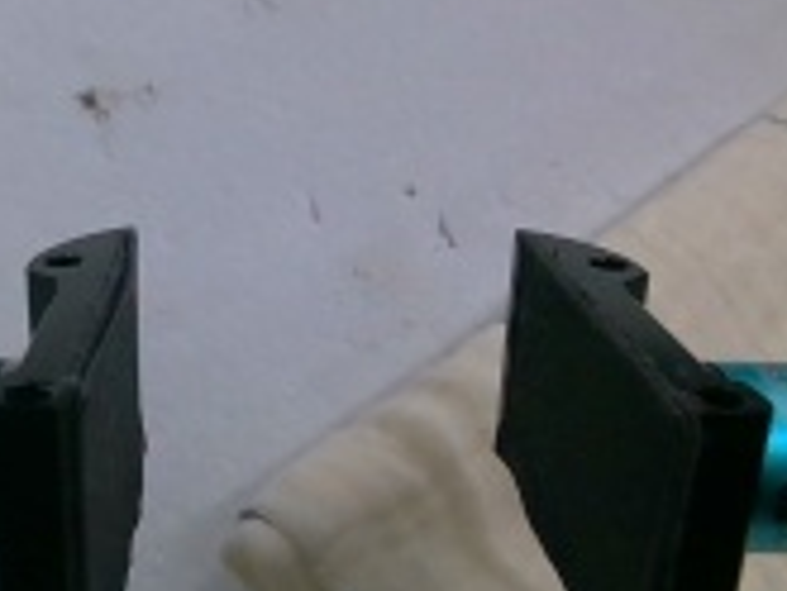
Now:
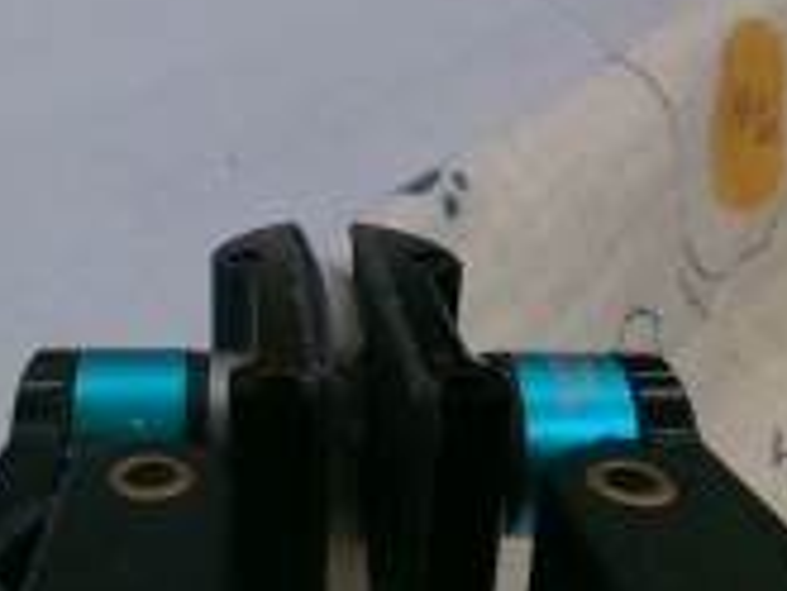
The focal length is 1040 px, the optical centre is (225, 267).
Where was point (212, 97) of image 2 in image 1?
out of view
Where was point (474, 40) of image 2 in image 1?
out of view
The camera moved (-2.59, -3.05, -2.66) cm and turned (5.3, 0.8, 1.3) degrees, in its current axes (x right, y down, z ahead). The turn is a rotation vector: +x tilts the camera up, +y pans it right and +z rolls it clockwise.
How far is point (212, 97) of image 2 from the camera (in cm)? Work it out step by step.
In image 1: out of view, so can't triangulate
Depth ≈ 24.7 cm
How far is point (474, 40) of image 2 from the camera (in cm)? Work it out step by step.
In image 1: out of view, so can't triangulate
Depth ≈ 28.3 cm
